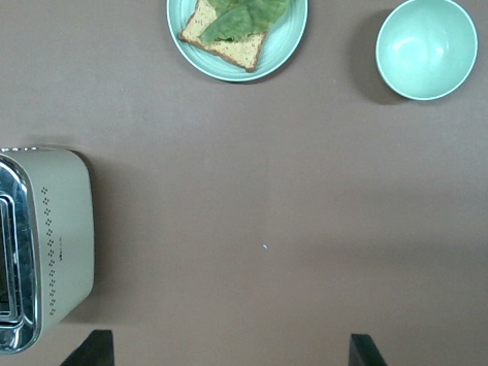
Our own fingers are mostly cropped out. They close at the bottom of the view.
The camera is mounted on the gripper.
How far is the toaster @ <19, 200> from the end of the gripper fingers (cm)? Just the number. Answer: 39.6
